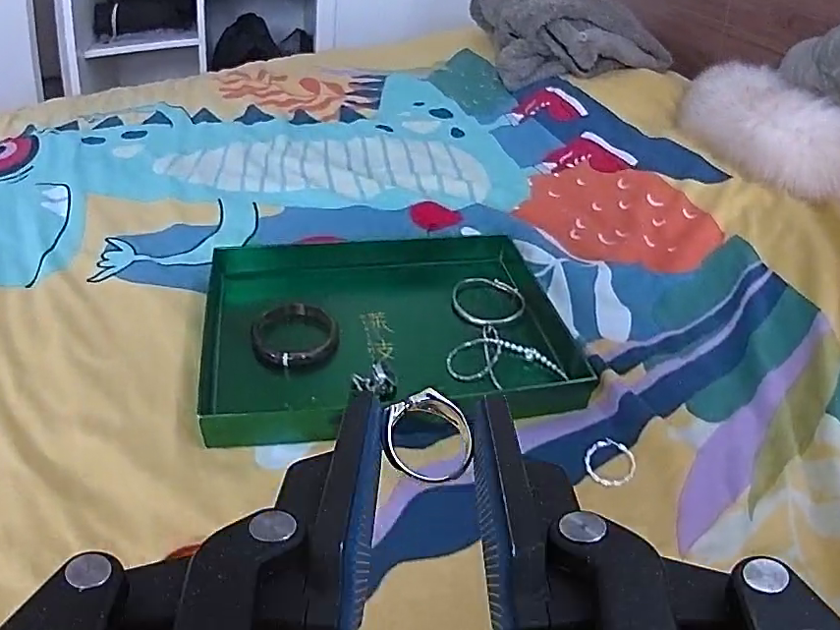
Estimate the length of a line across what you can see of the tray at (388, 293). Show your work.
True span ≈ 31.8 cm
Edge pixels: (201, 348), (568, 331)
Apparent span = √((568 - 201)² + (348 - 331)²) = 367 px
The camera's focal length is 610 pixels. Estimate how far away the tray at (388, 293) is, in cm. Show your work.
Depth = focal length · true span / apparent span = 610 · 31.8 / 367 = 52.9 cm
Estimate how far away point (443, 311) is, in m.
0.56
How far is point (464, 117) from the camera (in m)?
0.99
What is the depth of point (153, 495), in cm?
36.3
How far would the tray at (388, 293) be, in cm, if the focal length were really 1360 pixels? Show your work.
Depth = focal length · true span / apparent span = 1360 · 31.8 / 367 = 117.8 cm
